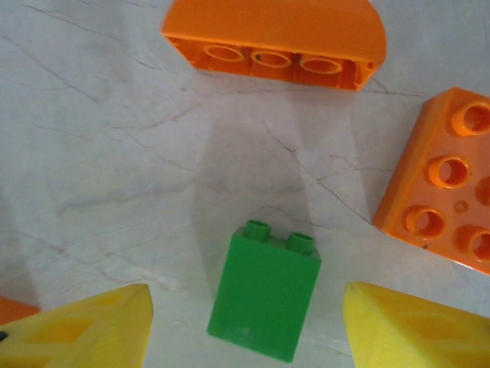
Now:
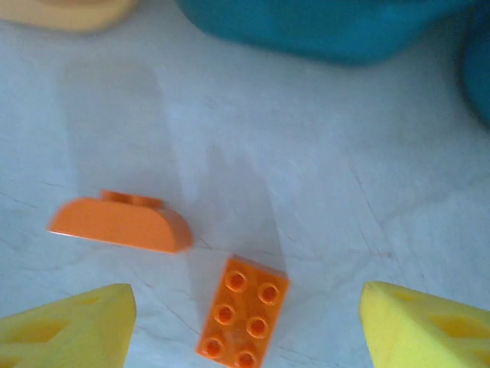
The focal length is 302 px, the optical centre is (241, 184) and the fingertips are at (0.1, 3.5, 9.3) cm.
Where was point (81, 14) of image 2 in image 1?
out of view
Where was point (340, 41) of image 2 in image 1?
out of view
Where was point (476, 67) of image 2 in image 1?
out of view
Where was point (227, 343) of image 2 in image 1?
[449, 217]
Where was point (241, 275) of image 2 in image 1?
[487, 109]
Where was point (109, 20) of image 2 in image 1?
out of view
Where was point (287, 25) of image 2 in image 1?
out of view
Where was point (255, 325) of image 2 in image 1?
out of view
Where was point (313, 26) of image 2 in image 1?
out of view
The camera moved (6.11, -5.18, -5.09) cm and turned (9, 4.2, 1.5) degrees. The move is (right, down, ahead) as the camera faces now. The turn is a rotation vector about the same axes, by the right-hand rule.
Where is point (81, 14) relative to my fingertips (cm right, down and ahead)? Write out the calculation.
Match in image 1: out of view, so can't triangulate
Depth ≈ 16.8 cm
Right of the camera ≈ -9.0 cm
Down from the camera ≈ -9.6 cm
From the fingertips = (right, down, depth) − fingertips = (-9.0, -9.6, 16.8) − (0.1, 3.5, 9.3) = (-9.1, -13.1, 7.5) cm
Between the fingers? no
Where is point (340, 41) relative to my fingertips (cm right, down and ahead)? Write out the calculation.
Match in image 1: out of view, so can't triangulate
Depth ≈ 13.6 cm
Right of the camera = (x − centre x) × depth ÷ focal length = (340 − 241) × 13.6 ÷ 302 = 4.5 cm
Down from the camera = (y − centre y) × depth ÷ focal length = (41 − 184) × 13.6 ÷ 302 = -6.4 cm
From the fingertips = (right, down, depth) − fingertips = (4.5, -6.4, 13.6) − (0.1, 3.5, 9.3) = (4.4, -9.9, 4.3) cm
Between the fingers? no
